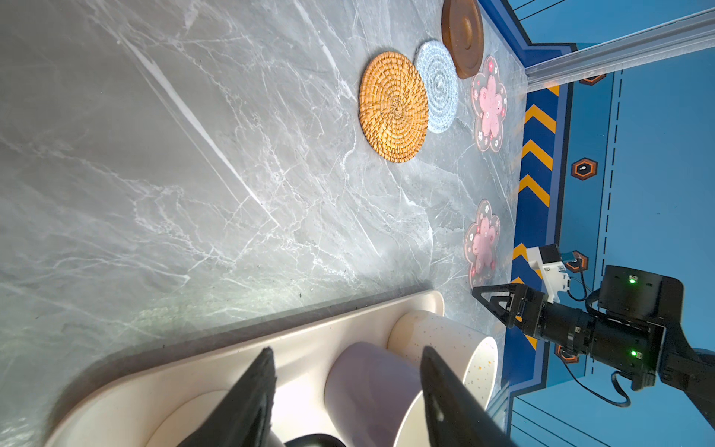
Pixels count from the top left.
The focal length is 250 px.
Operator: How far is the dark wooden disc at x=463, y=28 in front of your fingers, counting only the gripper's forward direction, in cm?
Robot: 37.0cm
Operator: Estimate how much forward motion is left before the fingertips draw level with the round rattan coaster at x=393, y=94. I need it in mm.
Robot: 236mm
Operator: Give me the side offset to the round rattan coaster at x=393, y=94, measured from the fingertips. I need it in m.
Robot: Right 0.052m
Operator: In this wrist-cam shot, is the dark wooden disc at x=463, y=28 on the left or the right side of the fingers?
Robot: Right
